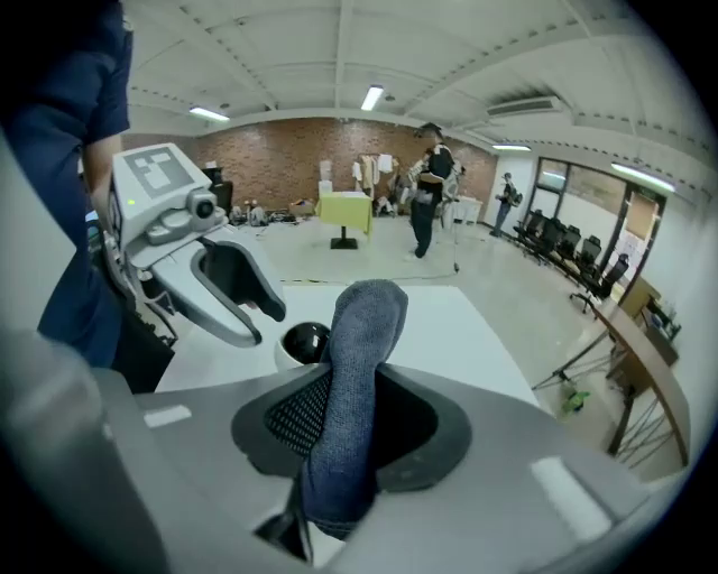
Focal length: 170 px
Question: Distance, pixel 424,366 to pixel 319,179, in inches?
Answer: 181.9 in

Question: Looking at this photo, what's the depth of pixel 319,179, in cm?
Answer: Its depth is about 384.6 cm.

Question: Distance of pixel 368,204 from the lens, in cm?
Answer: It's about 194.4 cm away.

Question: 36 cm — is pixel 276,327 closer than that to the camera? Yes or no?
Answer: yes

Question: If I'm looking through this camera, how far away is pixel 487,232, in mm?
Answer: About 3767 mm from the camera.

